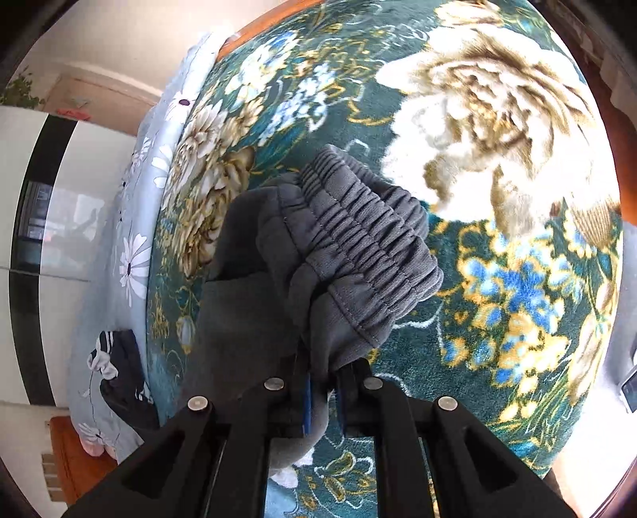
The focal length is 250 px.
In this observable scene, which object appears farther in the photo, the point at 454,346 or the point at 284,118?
the point at 284,118

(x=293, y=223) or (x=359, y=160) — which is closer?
(x=293, y=223)

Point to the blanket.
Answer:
[518, 279]

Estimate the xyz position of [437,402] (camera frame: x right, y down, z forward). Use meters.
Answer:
(0.038, 0.040, 0.063)

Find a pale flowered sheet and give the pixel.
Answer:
(135, 255)

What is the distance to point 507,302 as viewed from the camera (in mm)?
120

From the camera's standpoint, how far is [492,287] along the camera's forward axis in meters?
0.126

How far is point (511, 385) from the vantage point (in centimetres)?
10.9

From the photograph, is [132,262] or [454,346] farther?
[132,262]

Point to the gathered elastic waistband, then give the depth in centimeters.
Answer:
[366,247], 9.2 centimeters

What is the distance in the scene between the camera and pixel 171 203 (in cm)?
43.3

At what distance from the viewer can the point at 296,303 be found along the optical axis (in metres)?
0.096

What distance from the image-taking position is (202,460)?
45 mm

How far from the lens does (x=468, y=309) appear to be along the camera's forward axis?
5.29 inches

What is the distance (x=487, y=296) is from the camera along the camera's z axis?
12.8 cm

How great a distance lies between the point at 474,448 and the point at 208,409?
79mm

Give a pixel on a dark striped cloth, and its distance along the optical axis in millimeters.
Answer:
(124,383), 419 millimeters

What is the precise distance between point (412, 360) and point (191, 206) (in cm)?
39.5

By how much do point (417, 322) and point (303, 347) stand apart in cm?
9.1

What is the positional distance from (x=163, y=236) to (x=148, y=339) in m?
0.255

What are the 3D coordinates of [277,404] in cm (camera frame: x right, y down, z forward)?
(-1.3, 4.1, 6.9)
